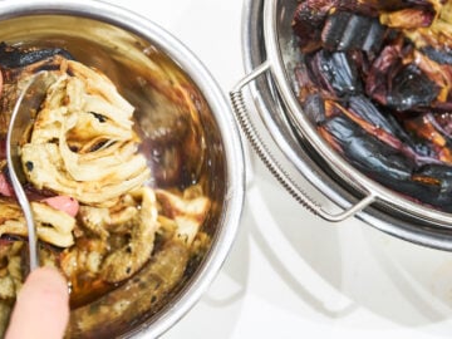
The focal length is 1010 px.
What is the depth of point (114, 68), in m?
0.701
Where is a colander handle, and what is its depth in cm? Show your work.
Location: (275, 163)
Edge pixels: (231, 91), (337, 221)
Size in the image = √((337 - 231)² + (221 - 91)²) = 168 px
Actual size ≈ 10.1 cm
Depth = focal length × actual size / size in the image = 1010 × 10.1 / 168 = 60.7 cm
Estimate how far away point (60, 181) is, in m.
0.659
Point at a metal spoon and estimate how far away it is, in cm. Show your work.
Location: (14, 152)
Edge pixels: (32, 270), (34, 74)
Size in the image = √((34 - 32)² + (270 - 74)²) = 196 px
Actual size ≈ 12.6 cm
Depth = focal length × actual size / size in the image = 1010 × 12.6 / 196 = 64.9 cm
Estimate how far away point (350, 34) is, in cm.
66.2
